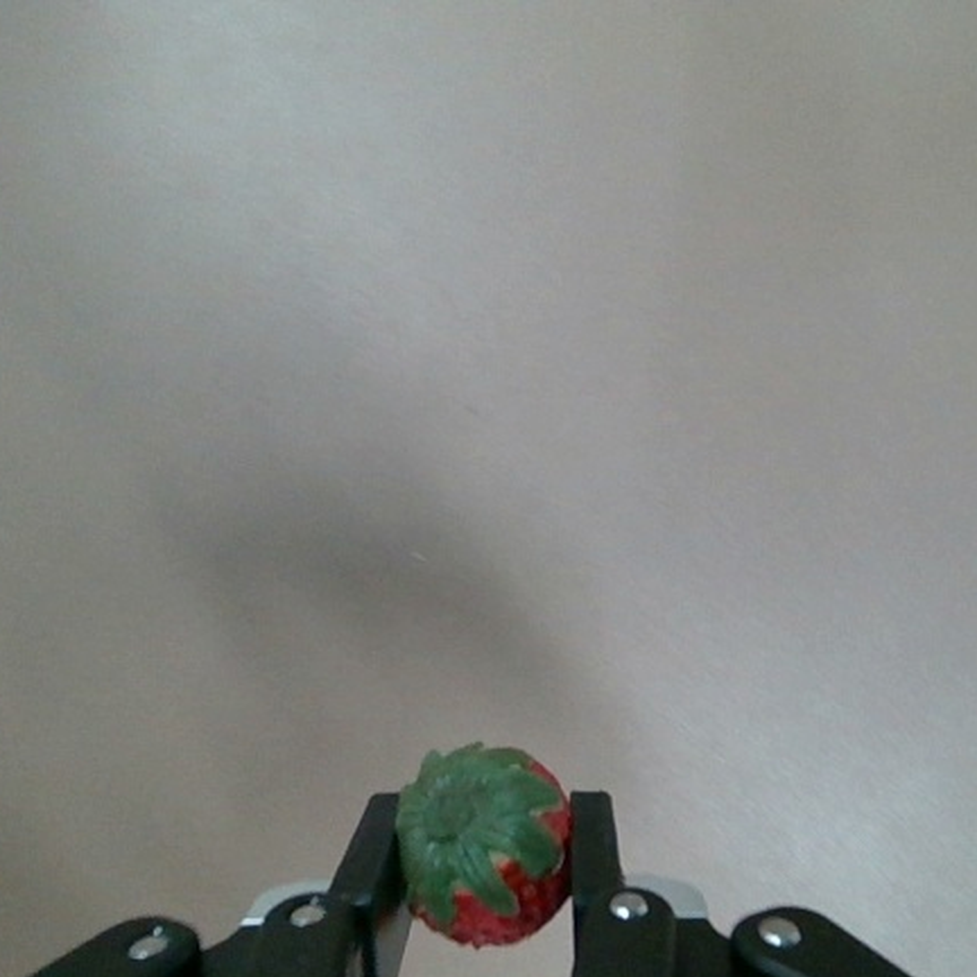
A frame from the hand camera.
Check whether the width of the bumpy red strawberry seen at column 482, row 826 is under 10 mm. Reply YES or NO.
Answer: NO
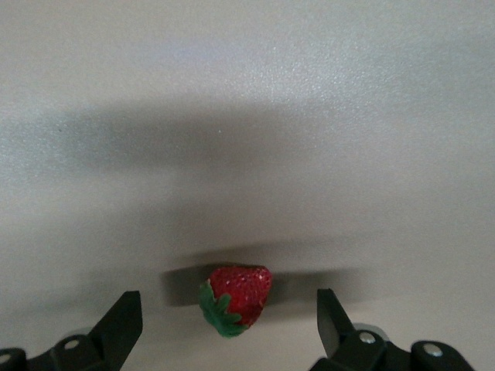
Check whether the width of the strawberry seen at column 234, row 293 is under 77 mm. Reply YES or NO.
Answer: YES
